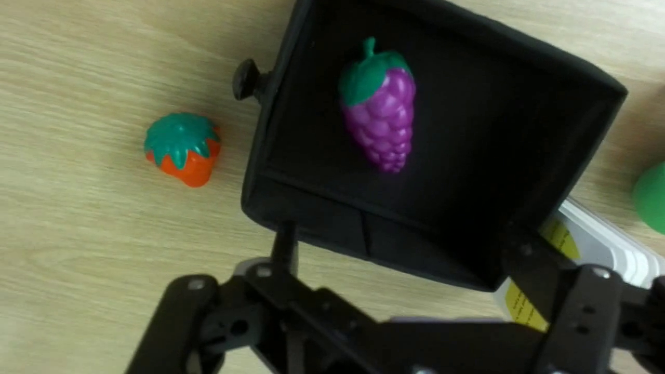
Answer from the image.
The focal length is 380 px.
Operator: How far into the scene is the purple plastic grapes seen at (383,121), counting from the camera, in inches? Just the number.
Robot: 8.0
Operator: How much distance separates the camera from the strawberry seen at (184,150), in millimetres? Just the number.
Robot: 221
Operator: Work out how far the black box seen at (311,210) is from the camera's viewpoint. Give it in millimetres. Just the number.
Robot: 230
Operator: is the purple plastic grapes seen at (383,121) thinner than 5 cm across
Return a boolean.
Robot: true
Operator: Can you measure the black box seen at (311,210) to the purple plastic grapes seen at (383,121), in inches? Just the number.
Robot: 2.7
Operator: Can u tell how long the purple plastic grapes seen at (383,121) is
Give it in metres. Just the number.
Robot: 0.061
